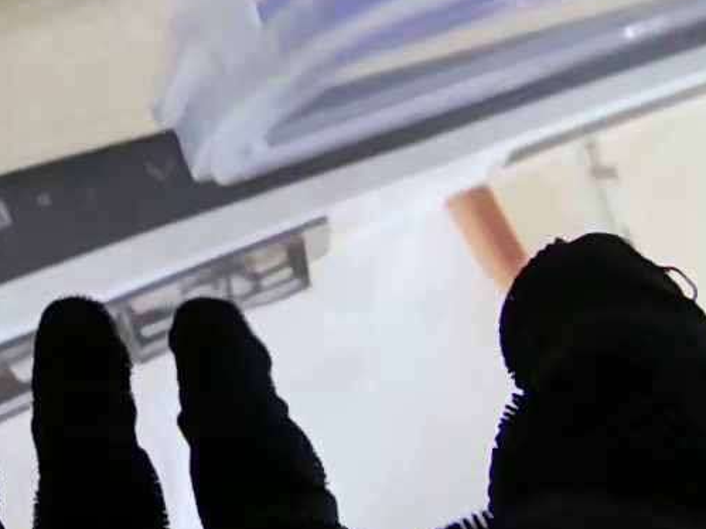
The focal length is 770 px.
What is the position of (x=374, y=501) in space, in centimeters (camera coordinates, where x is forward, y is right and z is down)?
(54.6, 0.9, 15.5)

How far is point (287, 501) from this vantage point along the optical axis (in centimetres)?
10.9

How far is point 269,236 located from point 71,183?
145 mm

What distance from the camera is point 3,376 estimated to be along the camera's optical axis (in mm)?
433

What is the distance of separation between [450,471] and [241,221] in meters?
0.23

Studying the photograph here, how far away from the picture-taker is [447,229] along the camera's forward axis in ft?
2.17

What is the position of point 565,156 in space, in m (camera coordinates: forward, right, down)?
(0.761, 0.186, -0.102)

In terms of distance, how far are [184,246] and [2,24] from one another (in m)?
0.31

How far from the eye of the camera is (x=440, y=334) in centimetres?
62.5

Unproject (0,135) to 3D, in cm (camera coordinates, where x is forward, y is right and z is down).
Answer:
(34.8, -17.1, -6.2)

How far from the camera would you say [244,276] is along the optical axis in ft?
1.72

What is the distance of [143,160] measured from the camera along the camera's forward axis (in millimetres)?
518

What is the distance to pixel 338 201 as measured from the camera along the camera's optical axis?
593 mm

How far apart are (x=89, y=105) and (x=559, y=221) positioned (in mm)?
501

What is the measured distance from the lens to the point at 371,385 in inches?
22.47

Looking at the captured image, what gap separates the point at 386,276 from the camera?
0.61 metres
